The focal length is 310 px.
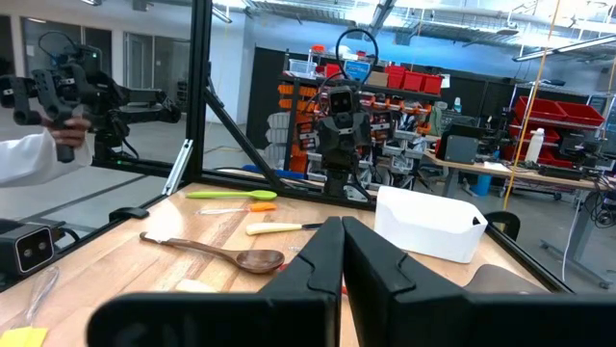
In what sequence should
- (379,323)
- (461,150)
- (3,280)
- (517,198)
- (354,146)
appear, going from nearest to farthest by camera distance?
1. (379,323)
2. (3,280)
3. (354,146)
4. (461,150)
5. (517,198)

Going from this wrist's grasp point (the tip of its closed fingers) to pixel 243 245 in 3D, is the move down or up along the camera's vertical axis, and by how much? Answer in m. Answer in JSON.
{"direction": "down", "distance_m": 0.097}

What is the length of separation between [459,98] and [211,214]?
4.664 m

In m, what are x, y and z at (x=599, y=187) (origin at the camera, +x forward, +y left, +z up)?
(2.213, -2.069, -0.087)

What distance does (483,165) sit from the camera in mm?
2244

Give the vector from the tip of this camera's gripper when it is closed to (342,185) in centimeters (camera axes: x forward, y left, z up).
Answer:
(66.5, -6.8, -0.7)

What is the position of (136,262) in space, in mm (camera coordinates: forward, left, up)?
(426, 240, -120)

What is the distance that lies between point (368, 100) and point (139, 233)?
1989 mm

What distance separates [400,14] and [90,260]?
5045 mm

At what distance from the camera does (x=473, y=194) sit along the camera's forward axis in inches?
154.12

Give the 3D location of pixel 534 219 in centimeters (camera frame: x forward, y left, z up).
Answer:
(362.8, -263.5, -51.5)

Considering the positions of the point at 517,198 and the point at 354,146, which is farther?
the point at 517,198

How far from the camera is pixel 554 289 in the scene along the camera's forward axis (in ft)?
1.623

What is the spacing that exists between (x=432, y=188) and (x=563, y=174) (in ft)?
4.147

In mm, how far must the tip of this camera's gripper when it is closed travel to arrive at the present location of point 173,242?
441

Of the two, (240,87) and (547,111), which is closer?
(547,111)

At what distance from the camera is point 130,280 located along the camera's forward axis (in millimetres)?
389

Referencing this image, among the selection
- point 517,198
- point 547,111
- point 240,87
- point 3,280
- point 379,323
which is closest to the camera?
point 379,323

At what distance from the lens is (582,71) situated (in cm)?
454.3

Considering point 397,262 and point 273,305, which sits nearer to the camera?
point 273,305

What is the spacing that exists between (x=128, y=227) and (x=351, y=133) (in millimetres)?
416

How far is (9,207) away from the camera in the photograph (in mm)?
2290

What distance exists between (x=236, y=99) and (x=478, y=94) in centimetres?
368.1

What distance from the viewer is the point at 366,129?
0.576 metres

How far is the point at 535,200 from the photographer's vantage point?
4415mm

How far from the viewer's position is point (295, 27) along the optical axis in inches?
193.50

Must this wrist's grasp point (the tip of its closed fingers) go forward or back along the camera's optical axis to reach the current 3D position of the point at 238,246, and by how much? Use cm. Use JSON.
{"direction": "forward", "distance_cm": 40.4}
